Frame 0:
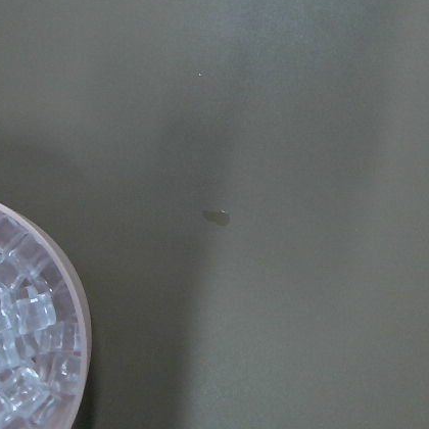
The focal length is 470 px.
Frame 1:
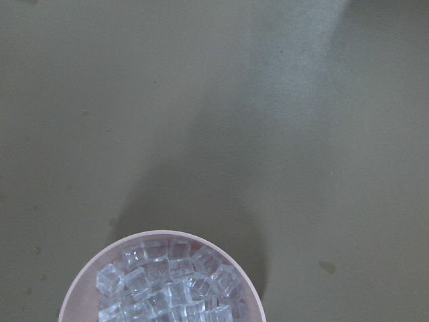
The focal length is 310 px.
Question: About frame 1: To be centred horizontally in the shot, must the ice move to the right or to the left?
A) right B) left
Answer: A)

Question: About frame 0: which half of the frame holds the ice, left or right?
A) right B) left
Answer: B)

